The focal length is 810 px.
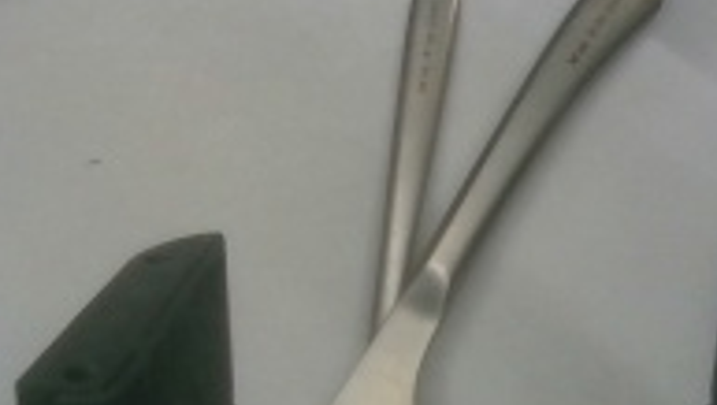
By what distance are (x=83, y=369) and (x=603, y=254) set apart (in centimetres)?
14.4

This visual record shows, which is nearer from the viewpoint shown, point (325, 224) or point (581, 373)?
point (581, 373)

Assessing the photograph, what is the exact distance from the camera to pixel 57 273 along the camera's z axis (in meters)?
0.198

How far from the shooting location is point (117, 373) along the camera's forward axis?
70 millimetres

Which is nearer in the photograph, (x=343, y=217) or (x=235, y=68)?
(x=343, y=217)

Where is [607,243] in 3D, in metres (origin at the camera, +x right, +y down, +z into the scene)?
(0.060, 0.010, 0.190)

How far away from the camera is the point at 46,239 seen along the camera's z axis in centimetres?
20.2

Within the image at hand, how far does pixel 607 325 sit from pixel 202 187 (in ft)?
0.340

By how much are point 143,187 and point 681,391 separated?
0.137 meters

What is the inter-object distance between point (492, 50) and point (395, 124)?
0.034 meters

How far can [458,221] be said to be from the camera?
0.188 meters

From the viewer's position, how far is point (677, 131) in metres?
0.201

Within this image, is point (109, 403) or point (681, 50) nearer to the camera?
point (109, 403)

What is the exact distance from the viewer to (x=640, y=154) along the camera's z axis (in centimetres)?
19.9

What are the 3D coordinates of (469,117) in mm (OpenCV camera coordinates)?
(29, -22, 207)

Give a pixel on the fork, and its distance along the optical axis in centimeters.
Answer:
(417, 102), 20.7 centimeters

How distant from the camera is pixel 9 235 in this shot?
20.3cm

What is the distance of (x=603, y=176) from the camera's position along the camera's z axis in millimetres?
197

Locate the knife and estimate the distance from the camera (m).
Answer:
(432, 317), 0.178 m
